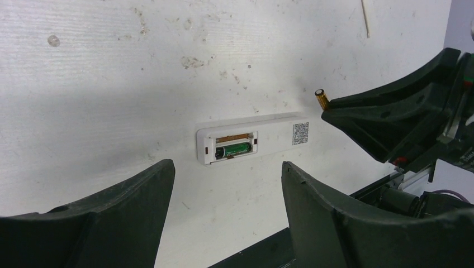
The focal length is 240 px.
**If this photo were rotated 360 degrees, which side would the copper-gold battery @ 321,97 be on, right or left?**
right

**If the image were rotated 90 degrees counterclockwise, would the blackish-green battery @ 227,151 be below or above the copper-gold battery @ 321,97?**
below

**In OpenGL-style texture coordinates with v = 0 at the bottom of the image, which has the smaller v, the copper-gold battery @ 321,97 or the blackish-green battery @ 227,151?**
the blackish-green battery

